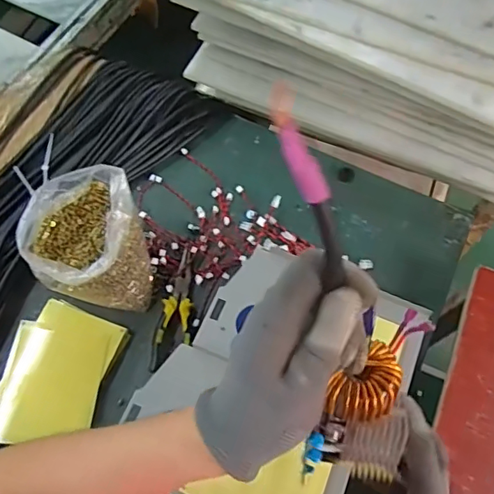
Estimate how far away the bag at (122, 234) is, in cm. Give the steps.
Edges: (96, 164), (96, 305)
Actual span ≈ 19.9 cm
Apparent span = 305 - 164 = 141 px
Focal length ≈ 510 px
Distance = focal length · actual span / apparent span = 510 · 19.9 / 141 = 72.0 cm
